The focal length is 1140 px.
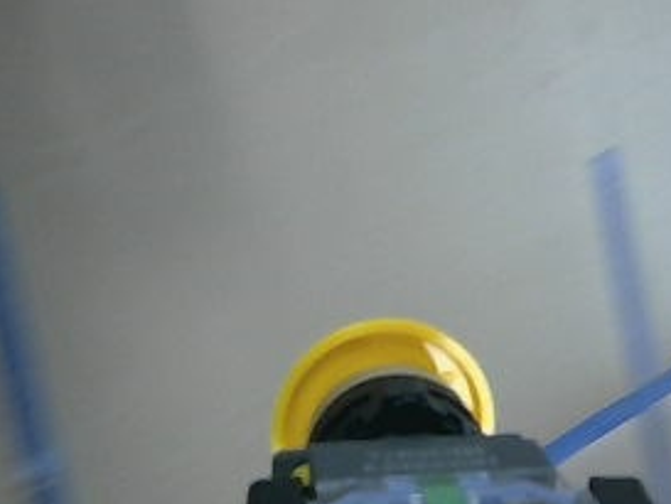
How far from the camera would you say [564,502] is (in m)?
0.147

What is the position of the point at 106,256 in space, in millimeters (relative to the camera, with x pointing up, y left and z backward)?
(-1, 66, -335)

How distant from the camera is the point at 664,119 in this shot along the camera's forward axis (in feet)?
1.556

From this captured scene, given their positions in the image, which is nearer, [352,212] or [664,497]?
[352,212]

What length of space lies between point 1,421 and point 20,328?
26mm

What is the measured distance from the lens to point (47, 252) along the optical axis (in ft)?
1.065

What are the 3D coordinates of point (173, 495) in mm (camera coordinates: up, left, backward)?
(-73, 49, -353)

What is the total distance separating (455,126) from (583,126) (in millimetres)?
67

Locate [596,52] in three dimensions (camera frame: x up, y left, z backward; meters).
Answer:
(0.079, -0.104, -0.449)

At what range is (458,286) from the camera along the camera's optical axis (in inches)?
16.30

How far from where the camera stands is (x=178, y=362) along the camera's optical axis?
35.1 centimetres

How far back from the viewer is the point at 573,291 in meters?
0.448

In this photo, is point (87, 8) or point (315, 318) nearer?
point (87, 8)

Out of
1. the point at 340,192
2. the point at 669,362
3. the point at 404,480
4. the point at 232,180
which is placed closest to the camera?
the point at 404,480

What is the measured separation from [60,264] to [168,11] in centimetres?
8.2

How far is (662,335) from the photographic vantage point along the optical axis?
48.0 cm

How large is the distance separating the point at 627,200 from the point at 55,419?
0.816ft

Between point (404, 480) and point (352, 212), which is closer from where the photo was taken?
point (404, 480)

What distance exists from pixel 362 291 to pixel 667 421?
0.560 ft

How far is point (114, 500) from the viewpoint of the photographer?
1.120ft

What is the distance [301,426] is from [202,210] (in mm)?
165

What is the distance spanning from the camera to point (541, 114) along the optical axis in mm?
433

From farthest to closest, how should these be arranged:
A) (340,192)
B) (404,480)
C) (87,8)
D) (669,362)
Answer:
(669,362) → (340,192) → (87,8) → (404,480)
